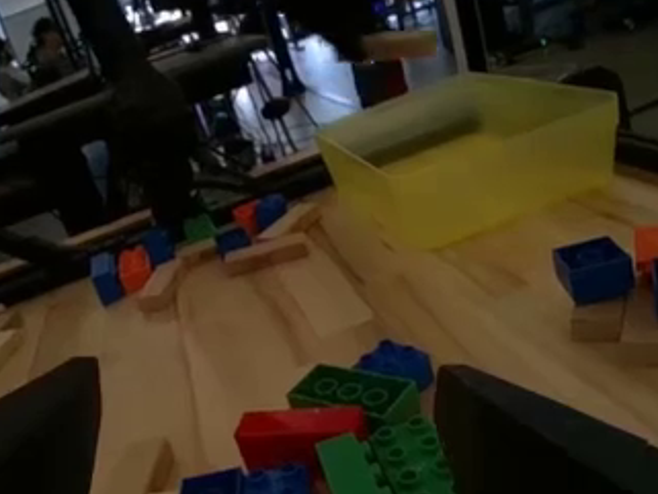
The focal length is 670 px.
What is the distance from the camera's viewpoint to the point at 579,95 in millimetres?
584

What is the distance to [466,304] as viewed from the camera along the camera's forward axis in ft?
1.503

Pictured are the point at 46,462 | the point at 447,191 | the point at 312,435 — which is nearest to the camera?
the point at 46,462

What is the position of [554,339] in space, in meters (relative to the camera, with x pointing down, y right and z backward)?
(0.053, 0.124, -0.401)

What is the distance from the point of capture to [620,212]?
521 mm

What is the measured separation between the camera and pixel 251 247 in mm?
612

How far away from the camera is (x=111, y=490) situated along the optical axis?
13.58 inches

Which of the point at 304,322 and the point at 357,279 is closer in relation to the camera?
the point at 304,322

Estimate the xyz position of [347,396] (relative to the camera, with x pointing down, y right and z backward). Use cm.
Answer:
(8.0, 0.8, -35.8)

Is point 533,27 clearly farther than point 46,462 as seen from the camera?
Yes

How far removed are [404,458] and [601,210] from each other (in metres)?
0.302

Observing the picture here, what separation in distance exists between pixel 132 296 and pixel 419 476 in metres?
0.404

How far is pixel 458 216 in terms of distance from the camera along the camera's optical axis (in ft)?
1.764

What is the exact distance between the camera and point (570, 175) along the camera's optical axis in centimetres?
55.4

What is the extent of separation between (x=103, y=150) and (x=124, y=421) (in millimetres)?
771

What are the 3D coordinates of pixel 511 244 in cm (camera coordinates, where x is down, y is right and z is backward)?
(-0.1, 13.0, -51.7)

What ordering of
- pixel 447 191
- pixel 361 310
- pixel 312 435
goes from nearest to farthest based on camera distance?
pixel 312 435, pixel 361 310, pixel 447 191

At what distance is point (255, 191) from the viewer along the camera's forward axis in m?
0.768

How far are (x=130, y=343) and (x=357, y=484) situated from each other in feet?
1.004

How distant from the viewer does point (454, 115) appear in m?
0.783

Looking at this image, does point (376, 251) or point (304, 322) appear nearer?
point (304, 322)

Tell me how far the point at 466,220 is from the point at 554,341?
0.160 m

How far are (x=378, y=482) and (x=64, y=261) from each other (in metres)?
0.529
